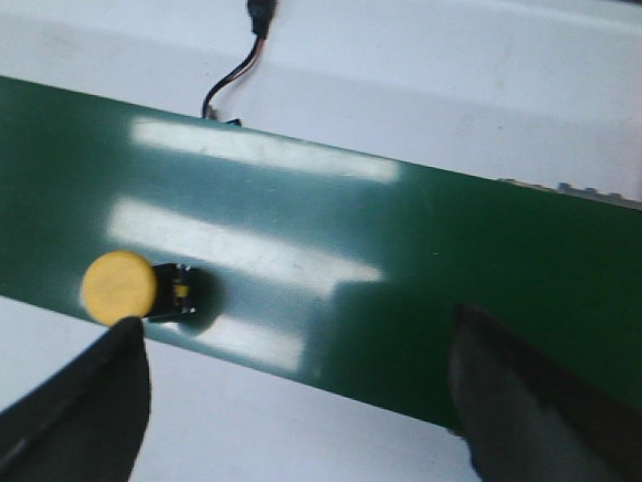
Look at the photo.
What forward distance along the gripper's axis separates the fingertips from the glossy green conveyor belt?
Answer: approx. 200mm
In this wrist-cam shot, is the yellow button right of the fingers? Yes or no?
Answer: no
The gripper needs to line up with the glossy green conveyor belt; what side-to-side move does that take?
Answer: 22mm right
If the end effector travels 200mm straight along where it's pointed, does it stop short of the yellow button? Yes or no?
Answer: no
